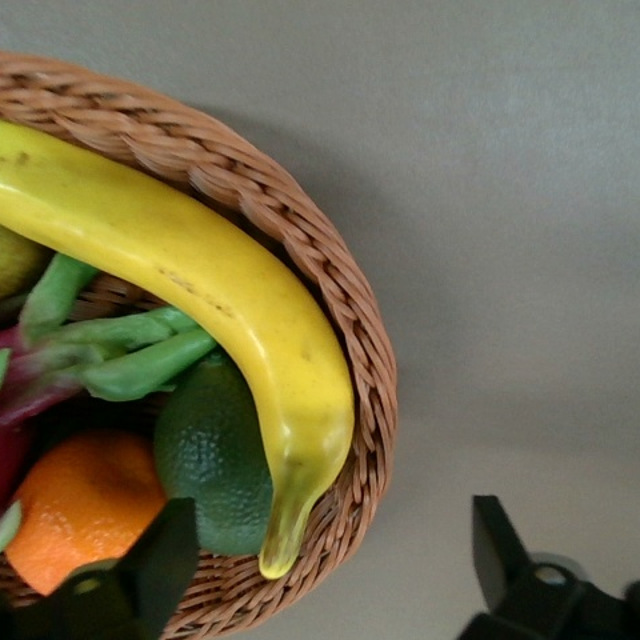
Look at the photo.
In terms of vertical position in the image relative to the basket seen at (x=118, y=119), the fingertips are further down.
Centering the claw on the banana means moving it 8.5 cm to the left and 9.6 cm up.
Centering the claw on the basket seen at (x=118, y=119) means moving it 7.2 cm to the left and 12.5 cm up.
